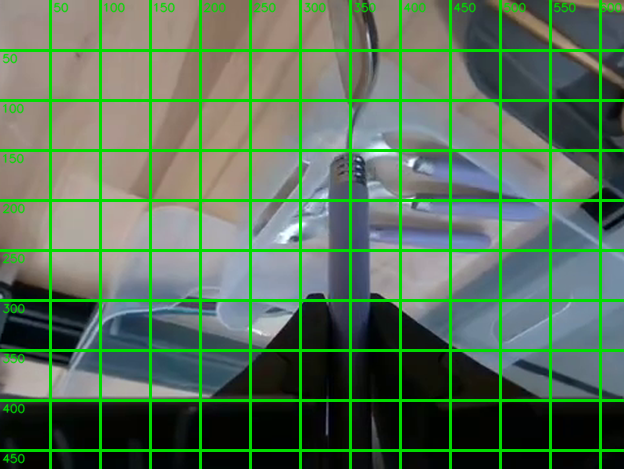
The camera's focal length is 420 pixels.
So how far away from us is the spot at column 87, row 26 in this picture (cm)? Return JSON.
{"estimate_cm": 17.7}

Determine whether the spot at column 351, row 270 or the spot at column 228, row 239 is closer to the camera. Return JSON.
{"estimate": "spot at column 351, row 270"}

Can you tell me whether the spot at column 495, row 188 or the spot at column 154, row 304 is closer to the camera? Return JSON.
{"estimate": "spot at column 495, row 188"}

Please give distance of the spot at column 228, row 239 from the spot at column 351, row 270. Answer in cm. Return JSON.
{"estimate_cm": 19.2}

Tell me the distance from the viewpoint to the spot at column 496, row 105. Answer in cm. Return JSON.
{"estimate_cm": 22.1}

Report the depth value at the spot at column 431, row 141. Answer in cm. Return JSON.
{"estimate_cm": 23.2}

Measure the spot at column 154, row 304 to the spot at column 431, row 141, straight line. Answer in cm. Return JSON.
{"estimate_cm": 21.8}

